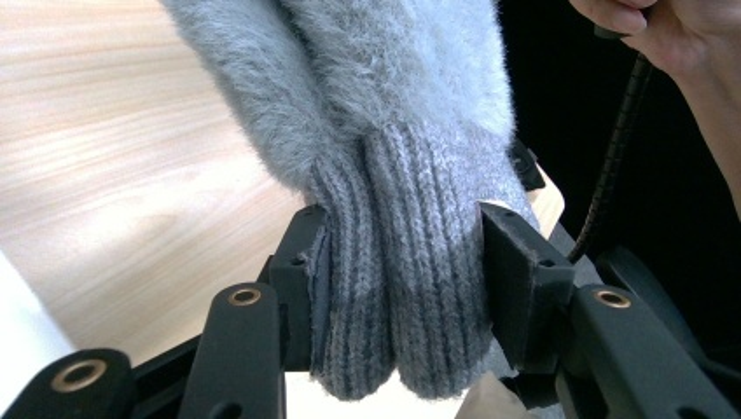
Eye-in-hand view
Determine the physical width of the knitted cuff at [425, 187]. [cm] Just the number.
2.2

